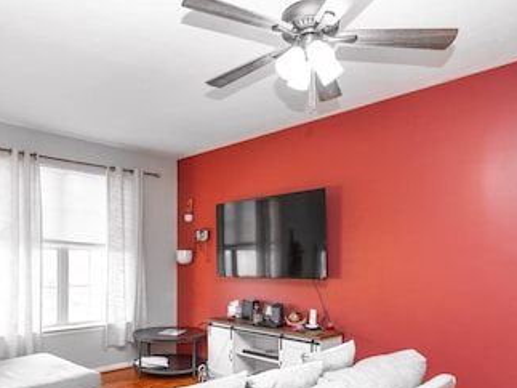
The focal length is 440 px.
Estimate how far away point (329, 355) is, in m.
2.157
